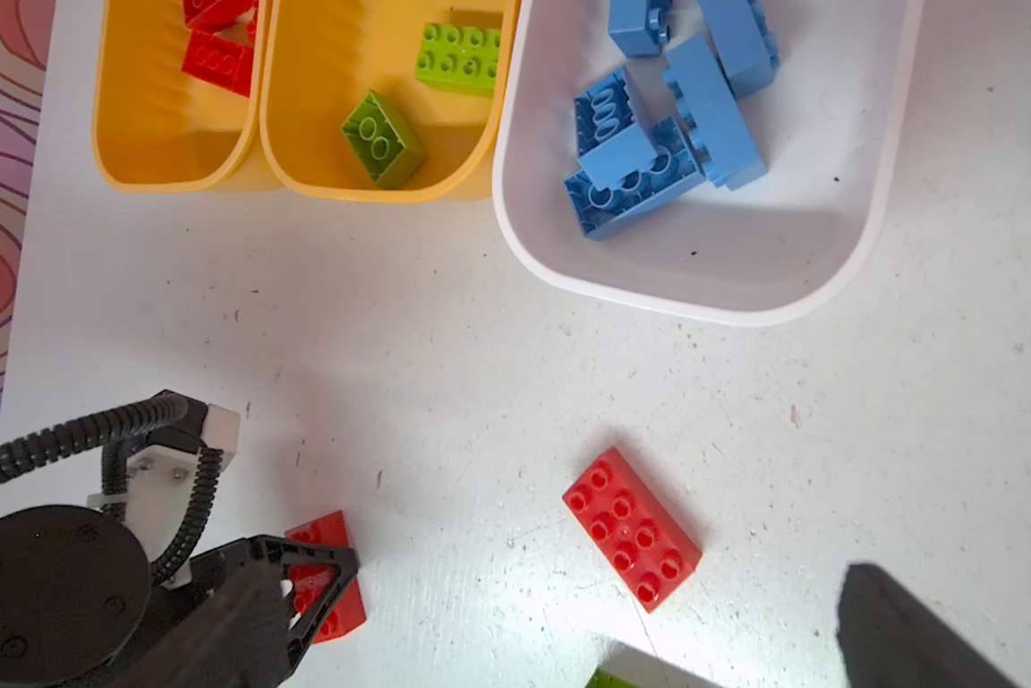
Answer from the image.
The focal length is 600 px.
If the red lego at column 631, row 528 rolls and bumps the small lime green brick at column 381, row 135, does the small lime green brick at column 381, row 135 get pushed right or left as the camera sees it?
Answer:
left
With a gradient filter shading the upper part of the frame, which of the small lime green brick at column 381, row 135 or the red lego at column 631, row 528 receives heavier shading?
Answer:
the small lime green brick
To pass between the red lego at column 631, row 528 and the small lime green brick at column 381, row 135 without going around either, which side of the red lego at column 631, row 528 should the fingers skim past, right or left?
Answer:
left
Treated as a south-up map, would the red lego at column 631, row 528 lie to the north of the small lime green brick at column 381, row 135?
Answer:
yes
